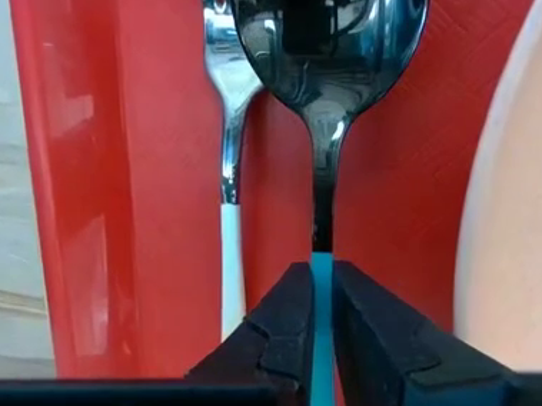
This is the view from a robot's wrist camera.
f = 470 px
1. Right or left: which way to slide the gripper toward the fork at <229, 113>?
Left, judging by the image.
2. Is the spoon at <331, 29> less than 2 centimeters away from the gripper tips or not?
No
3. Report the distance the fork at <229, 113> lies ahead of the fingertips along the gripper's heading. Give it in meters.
Roughly 0.034 meters ahead of the tips.
